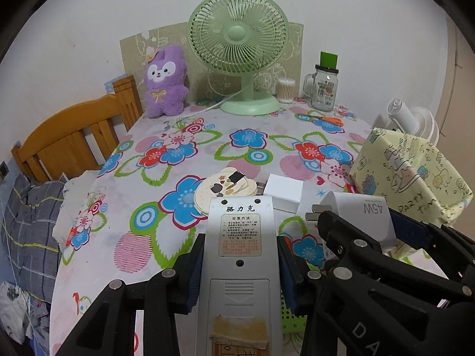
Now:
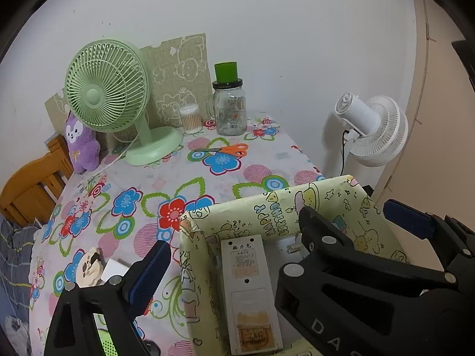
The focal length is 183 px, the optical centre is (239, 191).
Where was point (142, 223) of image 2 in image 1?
[281, 154]
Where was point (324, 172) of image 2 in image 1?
hidden
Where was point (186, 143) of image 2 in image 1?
[286, 107]
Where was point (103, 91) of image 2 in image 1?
[249, 31]
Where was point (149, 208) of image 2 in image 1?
[284, 144]
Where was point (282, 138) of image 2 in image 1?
[361, 121]
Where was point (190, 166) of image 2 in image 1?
[303, 123]
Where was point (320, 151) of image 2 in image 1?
hidden
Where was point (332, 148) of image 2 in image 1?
hidden
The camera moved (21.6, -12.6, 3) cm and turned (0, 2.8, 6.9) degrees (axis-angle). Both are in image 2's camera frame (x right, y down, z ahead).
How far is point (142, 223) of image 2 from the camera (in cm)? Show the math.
Match in image 1: (281, 154)
Lens distortion: too large to triangulate
Estimated depth ~ 27.8 cm
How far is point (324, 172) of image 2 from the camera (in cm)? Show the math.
Match in image 1: hidden, so can't triangulate
Estimated depth ~ 85.9 cm
